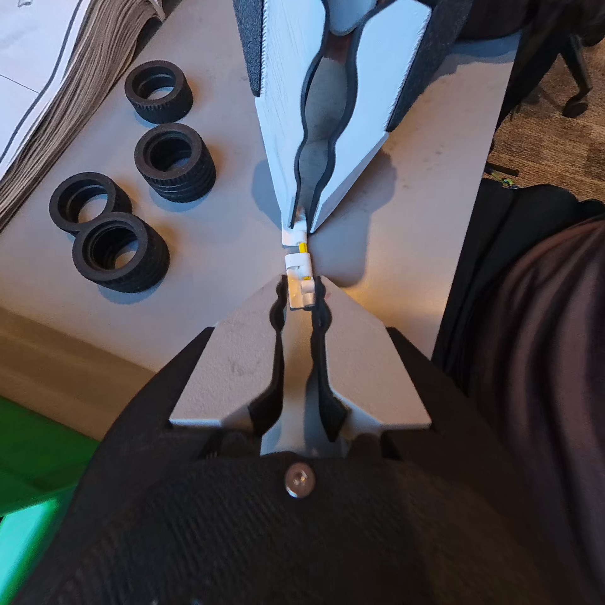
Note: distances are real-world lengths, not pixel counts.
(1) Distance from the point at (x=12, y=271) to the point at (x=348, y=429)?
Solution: around 22.3cm
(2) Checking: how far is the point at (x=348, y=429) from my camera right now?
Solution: around 7.0cm
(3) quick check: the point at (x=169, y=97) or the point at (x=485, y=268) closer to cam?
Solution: the point at (x=169, y=97)
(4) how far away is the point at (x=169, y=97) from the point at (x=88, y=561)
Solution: around 23.1cm
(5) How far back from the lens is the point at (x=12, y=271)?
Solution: around 16.1cm
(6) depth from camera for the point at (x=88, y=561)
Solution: around 4.0cm
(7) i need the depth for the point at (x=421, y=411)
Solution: around 6.7cm
